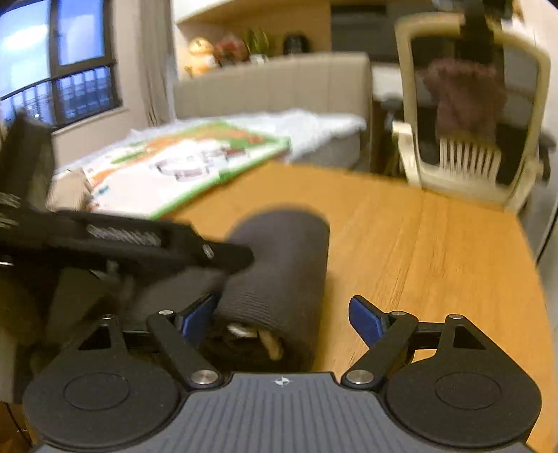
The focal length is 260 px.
Need the farther of the spot at pixel <92, 50> and the spot at pixel <336, 248> from the camera.
spot at pixel <92, 50>
Find the distance between the spot at pixel <406, 335> and the camera. Report lengths in millimetres.
72
Which is at less depth: the spot at pixel <272, 25> or the spot at pixel <493, 227>?
spot at pixel <493, 227>
